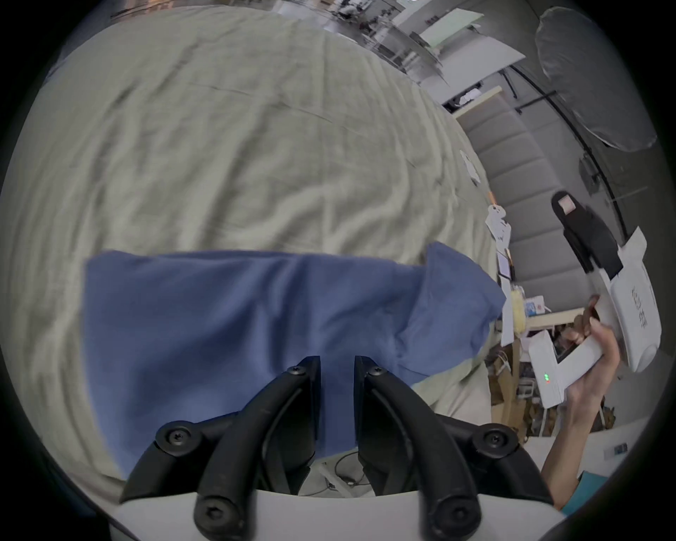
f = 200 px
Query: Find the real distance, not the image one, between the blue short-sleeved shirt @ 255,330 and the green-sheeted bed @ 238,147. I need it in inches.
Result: 5.9 inches.
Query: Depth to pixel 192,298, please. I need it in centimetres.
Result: 9.9 centimetres.
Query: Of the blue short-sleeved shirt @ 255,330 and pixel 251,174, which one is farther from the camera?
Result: Pixel 251,174.
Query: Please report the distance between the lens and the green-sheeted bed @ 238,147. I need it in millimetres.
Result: 137 millimetres.
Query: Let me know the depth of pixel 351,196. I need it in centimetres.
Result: 19.6 centimetres.
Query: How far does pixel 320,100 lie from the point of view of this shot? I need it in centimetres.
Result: 20.9 centimetres.
